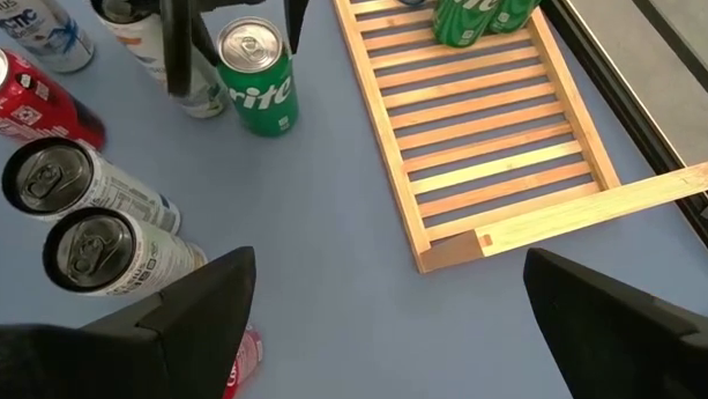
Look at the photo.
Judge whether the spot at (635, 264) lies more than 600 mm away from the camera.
no
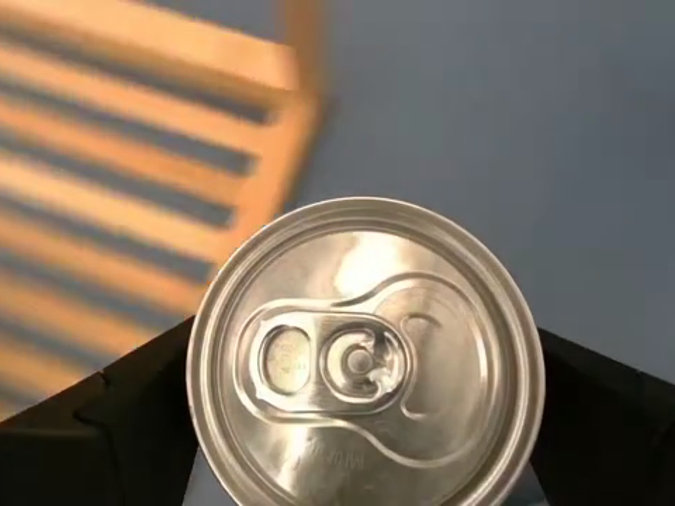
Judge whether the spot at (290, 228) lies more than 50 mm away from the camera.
yes
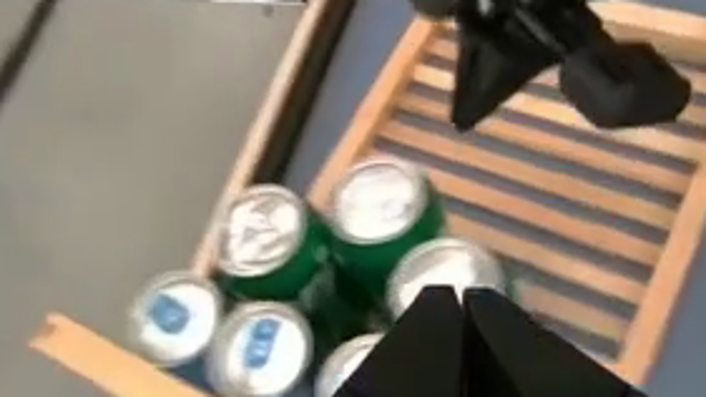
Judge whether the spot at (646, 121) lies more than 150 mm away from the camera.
yes
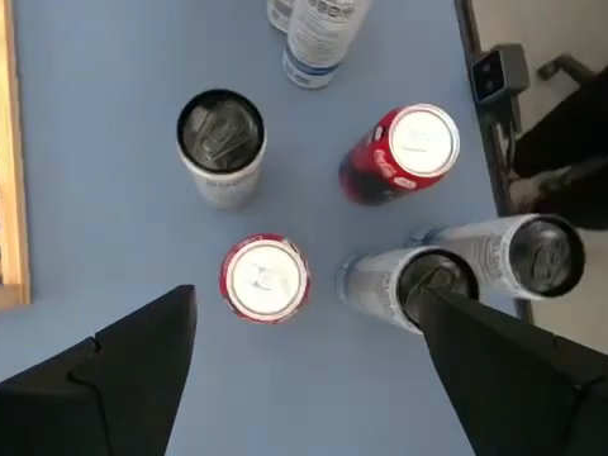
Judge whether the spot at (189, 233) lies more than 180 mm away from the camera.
yes
